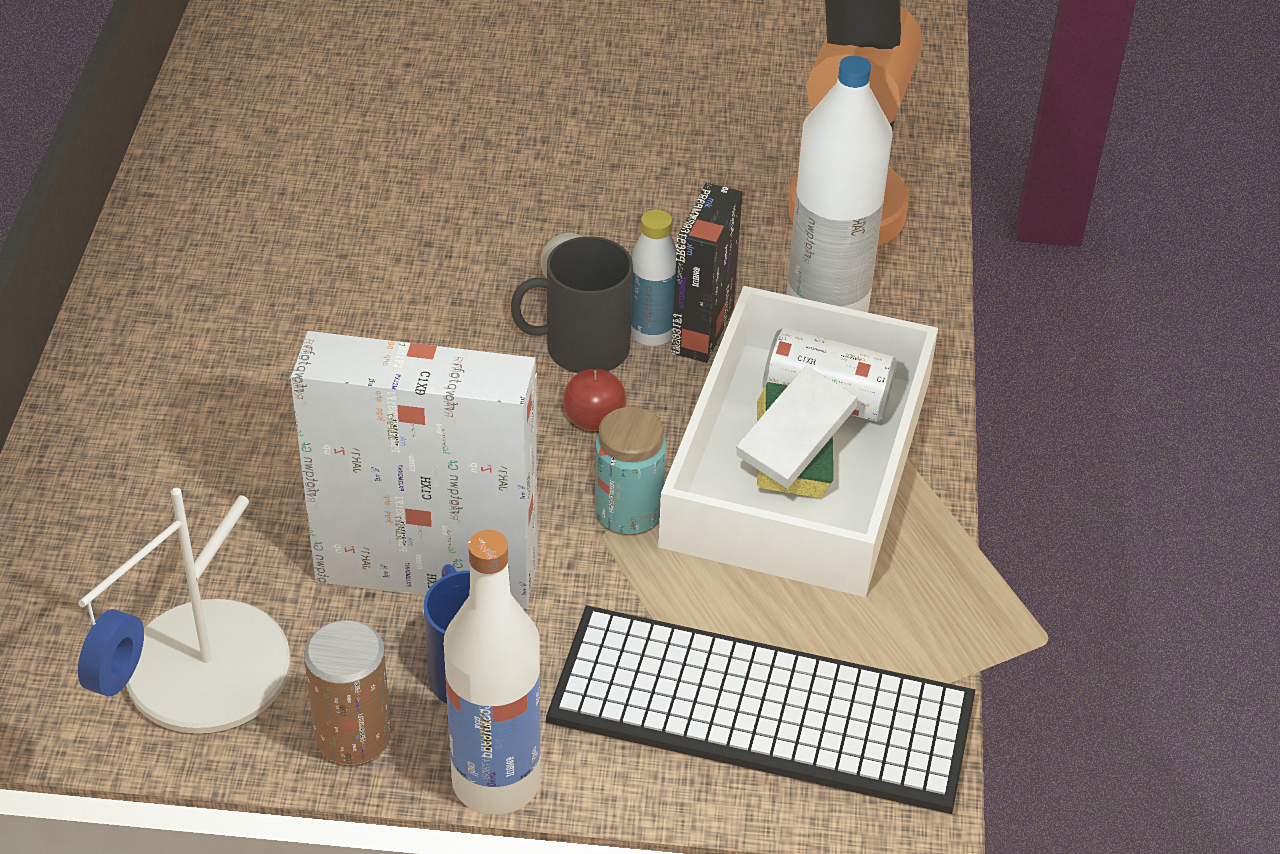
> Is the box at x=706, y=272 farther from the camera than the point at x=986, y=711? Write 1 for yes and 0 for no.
0
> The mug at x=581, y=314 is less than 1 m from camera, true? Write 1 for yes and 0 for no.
0
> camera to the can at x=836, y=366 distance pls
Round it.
Approx. 2.1 m.
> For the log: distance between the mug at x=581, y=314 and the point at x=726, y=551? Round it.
Approx. 0.3 m.
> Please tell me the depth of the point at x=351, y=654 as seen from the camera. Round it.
Approx. 1.8 m.
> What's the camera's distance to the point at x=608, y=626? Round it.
Approx. 2.0 m.
